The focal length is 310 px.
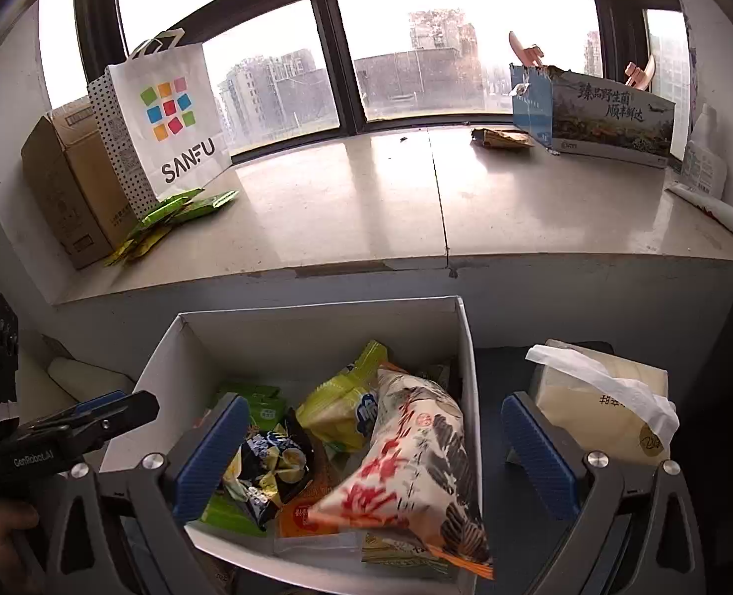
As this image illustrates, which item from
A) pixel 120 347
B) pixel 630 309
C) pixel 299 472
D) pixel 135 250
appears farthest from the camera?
pixel 120 347

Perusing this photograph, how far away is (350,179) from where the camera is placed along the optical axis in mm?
435

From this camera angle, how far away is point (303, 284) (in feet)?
0.965

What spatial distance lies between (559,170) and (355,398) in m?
0.417

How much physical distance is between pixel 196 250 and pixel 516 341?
425mm

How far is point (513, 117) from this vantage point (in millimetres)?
566

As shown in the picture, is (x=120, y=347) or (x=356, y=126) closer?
(x=120, y=347)

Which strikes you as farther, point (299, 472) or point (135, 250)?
point (135, 250)

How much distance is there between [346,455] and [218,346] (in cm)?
18.6

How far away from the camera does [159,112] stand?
0.477m

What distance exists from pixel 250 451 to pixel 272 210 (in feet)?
1.040

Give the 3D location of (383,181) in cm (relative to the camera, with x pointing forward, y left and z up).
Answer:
(40.0, -2.3, 16.0)

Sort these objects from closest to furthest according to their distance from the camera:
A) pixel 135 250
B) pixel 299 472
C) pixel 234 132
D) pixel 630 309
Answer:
1. pixel 299 472
2. pixel 630 309
3. pixel 135 250
4. pixel 234 132

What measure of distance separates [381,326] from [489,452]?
155mm

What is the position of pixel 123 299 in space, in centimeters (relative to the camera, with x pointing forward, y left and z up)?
(36.5, 37.9, 0.1)

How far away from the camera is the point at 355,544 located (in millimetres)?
193

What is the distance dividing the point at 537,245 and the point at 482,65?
0.603 metres

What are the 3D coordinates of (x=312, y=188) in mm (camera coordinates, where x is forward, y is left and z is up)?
(439, 82, 167)

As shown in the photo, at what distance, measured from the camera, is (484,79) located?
55.8 centimetres

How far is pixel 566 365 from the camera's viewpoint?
161 millimetres

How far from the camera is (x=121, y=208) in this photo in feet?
1.671

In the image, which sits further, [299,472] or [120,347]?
[120,347]

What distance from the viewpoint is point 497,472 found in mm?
221
